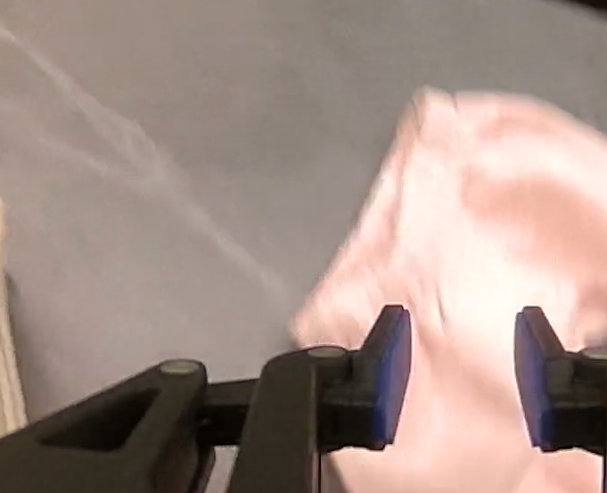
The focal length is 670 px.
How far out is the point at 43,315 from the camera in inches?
8.83

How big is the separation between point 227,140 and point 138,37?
0.089 meters

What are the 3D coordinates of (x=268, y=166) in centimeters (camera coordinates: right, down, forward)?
(-1.5, -3.4, 28.7)

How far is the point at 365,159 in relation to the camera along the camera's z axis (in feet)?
0.984

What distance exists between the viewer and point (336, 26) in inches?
14.40

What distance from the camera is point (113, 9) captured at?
344 mm

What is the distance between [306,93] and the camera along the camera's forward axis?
0.323 meters

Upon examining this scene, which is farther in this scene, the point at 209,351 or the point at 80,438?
the point at 209,351

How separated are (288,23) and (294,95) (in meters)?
0.065

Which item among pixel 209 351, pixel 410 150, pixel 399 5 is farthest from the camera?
pixel 399 5

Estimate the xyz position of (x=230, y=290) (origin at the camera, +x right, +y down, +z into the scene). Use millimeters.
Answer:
(-27, 16, 245)

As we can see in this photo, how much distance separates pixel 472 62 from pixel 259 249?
18.9 cm

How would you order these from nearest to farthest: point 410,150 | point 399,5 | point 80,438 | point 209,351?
point 80,438
point 209,351
point 410,150
point 399,5

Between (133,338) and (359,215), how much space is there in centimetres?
10.8

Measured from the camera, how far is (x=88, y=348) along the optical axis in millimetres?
220

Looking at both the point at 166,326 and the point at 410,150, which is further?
the point at 410,150

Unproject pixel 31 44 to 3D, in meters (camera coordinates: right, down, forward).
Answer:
(-0.147, -0.098, 0.315)

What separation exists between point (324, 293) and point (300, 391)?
0.147 m

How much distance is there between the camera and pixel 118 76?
31.0cm

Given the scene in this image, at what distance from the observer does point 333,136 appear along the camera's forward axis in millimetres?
306

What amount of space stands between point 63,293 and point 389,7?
0.268 metres

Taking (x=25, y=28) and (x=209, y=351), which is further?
(x=25, y=28)

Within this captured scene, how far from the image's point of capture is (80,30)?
327 millimetres
